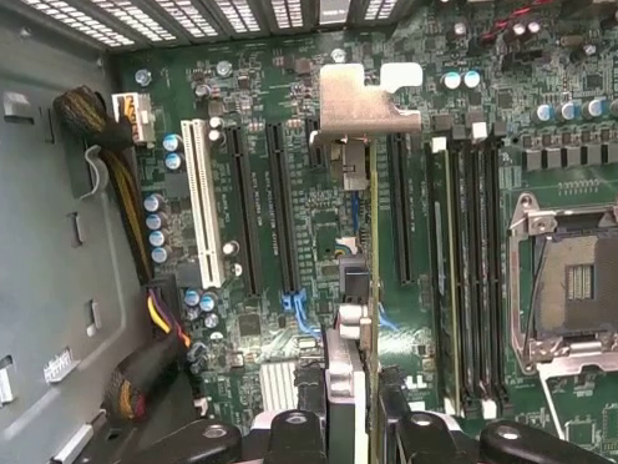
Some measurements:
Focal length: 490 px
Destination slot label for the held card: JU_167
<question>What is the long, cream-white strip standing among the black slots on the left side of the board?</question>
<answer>It is an expansion slot on the motherboard.</answer>
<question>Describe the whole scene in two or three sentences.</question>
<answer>A black gripper is holding a thin expansion card with a metal bracket, seen edge-on, above a green circuit board inside an open computer case. The board has long expansion slots, memory slots and a square processor socket on the right. Bundled cables run along the grey metal wall on the left.</answer>
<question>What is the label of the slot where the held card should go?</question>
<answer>The held card should go in the slot labelled JU_167.</answer>
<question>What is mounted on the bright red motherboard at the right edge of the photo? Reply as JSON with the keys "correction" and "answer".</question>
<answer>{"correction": "The motherboard is green, not red.", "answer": "A square CPU socket with a metal frame"}</answer>
<question>Determine the distance from the surface at (547, 225) to the open CPU socket at (576, 280). [inches]</question>
<answer>about 1.4in</answer>
